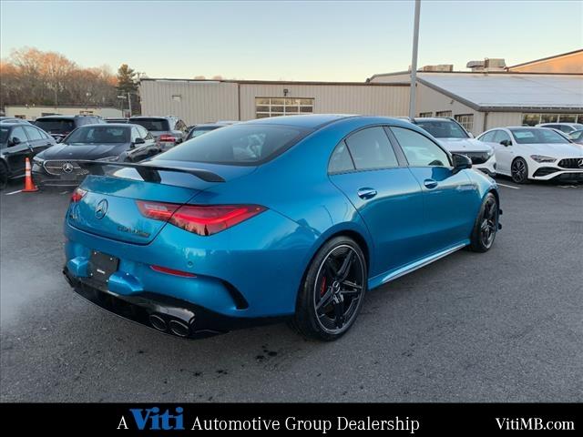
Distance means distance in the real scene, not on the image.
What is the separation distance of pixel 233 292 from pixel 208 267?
21 cm

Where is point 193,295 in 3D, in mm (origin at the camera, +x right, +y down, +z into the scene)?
(-518, 407, 2250)

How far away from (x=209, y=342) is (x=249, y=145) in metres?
1.44

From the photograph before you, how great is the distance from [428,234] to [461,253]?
4.80 feet

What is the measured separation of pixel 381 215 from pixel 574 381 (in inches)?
61.2

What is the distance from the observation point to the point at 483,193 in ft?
15.7

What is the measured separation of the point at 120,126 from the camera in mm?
9781

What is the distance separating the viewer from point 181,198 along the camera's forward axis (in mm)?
2295

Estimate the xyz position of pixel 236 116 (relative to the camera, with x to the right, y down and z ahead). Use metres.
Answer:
(-3.80, -7.01, 29.34)

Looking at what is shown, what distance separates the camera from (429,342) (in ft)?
9.66

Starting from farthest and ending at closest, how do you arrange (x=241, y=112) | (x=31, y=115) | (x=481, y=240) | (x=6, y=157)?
(x=31, y=115)
(x=241, y=112)
(x=6, y=157)
(x=481, y=240)

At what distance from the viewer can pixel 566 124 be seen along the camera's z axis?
17.5m

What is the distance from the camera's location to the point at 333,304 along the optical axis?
2.94 meters

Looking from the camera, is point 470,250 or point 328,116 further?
point 470,250

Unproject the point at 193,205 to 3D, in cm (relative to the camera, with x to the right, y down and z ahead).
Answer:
(-52, -7, 226)

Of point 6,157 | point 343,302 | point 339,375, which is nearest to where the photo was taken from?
point 339,375

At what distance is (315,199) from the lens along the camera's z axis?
2.68 metres

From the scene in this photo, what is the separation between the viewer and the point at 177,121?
16.3 m

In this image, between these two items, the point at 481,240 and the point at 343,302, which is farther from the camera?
the point at 481,240

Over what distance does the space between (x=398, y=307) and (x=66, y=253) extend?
255 cm

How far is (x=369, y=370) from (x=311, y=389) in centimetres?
42

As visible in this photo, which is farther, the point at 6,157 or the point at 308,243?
the point at 6,157

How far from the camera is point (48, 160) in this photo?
8.25 m
